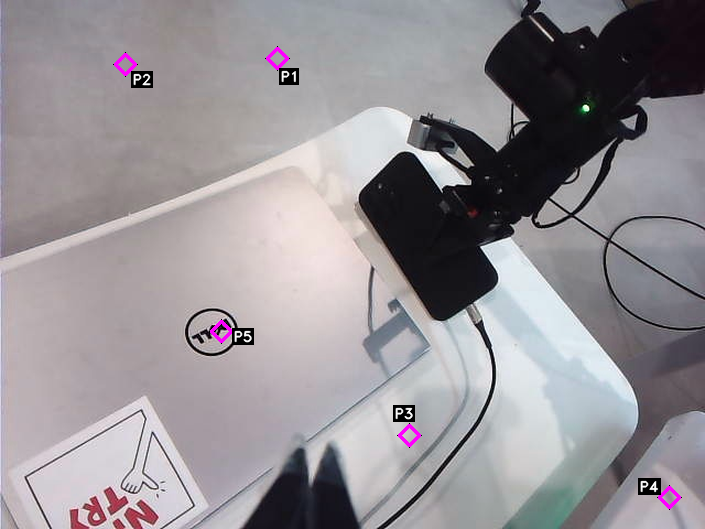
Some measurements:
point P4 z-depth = 16.2 inches.
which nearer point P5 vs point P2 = Point P5.
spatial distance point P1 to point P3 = 56.8 inches.
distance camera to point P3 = 17.2 inches.
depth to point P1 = 62.8 inches.
